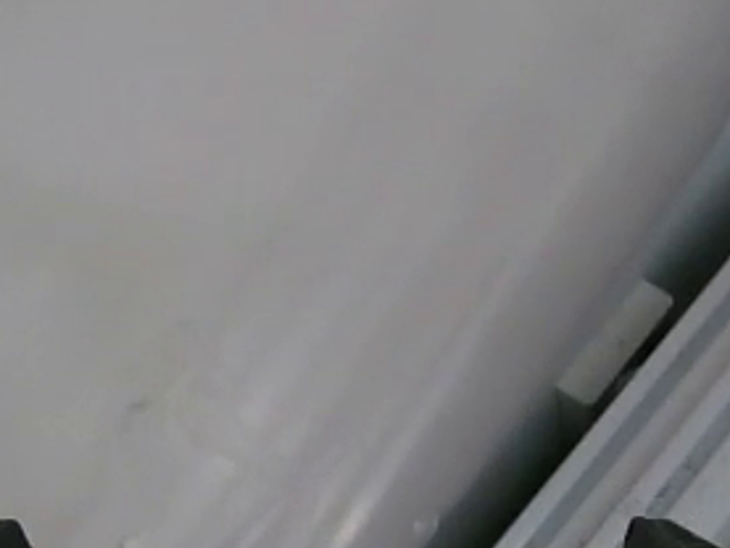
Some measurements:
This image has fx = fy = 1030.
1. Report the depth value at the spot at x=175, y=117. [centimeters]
22.6
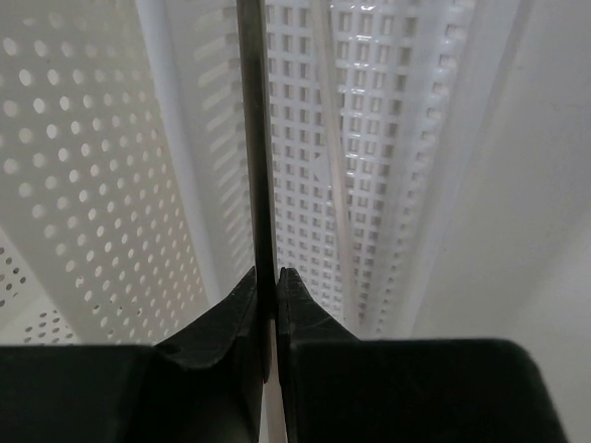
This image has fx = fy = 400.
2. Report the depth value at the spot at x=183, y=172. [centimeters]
16.4
